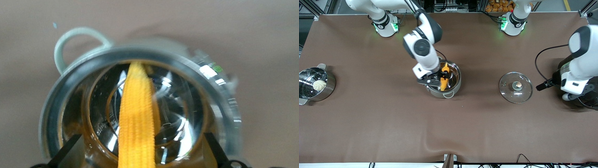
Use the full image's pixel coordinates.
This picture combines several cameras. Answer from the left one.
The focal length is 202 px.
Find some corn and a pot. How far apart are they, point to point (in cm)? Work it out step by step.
Corn: pixel (138, 130), depth ~ 22.6 cm
Pot: pixel (58, 98), depth ~ 22.8 cm
Difference in the image plane ~ 9.9 cm
Depth difference = 22.8 - 22.6 = 0.2 cm
Total distance = sqrt(difference in the image plane**2 + depth difference**2) = sqrt(9.9**2 + 0.2**2) = 9.9 cm
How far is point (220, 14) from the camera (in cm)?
32.8
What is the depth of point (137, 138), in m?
0.224
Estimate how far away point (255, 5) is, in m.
0.321
